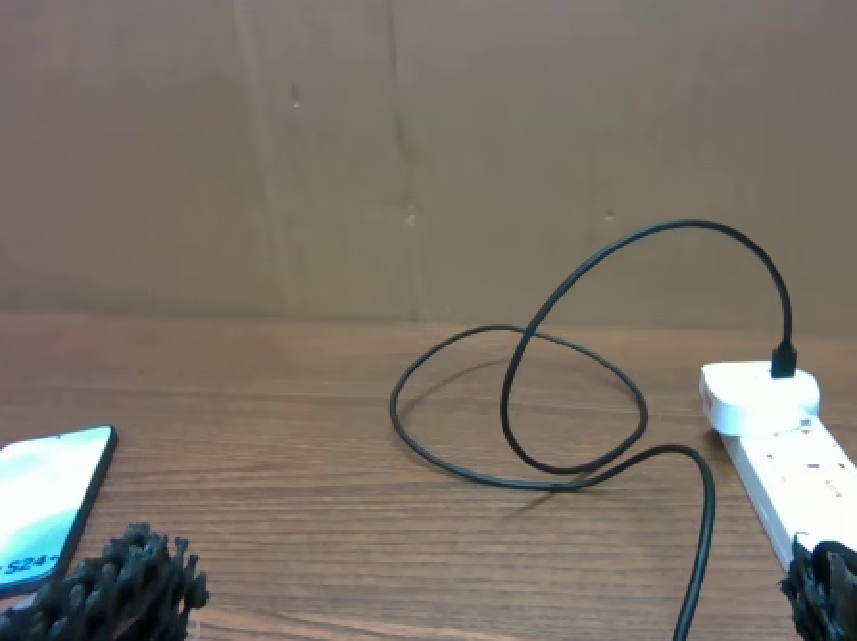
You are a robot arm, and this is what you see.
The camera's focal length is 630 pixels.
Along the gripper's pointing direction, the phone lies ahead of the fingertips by 7.9in.
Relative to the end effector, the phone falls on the left.
